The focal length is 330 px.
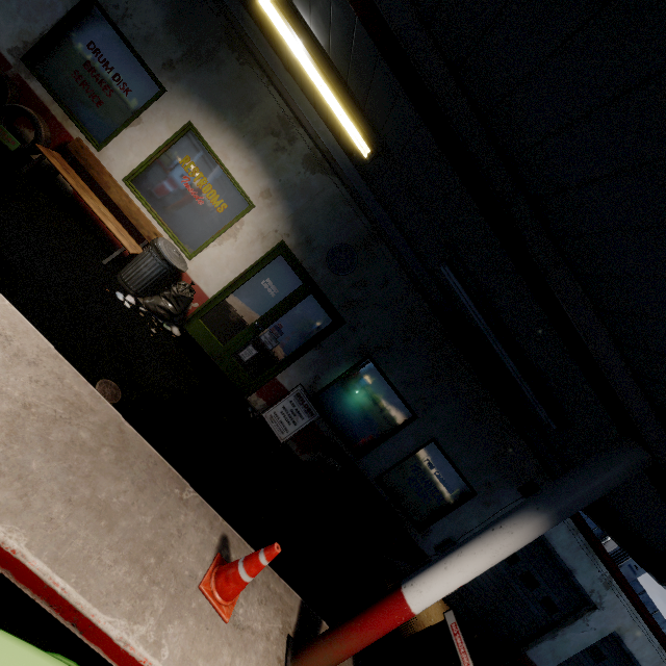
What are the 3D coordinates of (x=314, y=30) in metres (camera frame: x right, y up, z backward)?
(-0.20, 3.27, -3.61)

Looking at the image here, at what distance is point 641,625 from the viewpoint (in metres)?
9.36

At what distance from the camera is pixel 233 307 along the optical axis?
6.44m

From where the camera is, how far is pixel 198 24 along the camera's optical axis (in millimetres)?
5422

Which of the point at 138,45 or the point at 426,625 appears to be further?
the point at 426,625

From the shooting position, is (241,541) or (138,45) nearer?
(241,541)

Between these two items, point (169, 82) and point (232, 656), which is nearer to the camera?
point (232, 656)

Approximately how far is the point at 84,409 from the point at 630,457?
4972 millimetres

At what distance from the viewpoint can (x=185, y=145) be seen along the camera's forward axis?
5812 mm

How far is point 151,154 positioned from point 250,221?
6.45 feet

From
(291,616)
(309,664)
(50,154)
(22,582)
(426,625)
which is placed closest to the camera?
(22,582)

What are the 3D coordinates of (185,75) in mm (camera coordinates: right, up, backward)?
(-2458, 4299, -5559)

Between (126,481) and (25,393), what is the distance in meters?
1.13

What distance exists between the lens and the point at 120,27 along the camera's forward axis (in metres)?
5.39

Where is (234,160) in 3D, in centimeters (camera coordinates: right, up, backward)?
(-172, 302, -584)

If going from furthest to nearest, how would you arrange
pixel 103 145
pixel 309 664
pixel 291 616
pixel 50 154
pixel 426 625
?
1. pixel 426 625
2. pixel 103 145
3. pixel 50 154
4. pixel 291 616
5. pixel 309 664

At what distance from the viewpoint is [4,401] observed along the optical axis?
8.64 ft

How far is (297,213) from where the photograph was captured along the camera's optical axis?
6047 millimetres

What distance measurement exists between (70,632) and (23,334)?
8.16 ft

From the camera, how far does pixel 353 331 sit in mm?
6512

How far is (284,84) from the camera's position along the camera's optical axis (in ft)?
17.9

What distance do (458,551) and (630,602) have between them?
10634 mm

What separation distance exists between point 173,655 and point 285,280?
5.18 metres
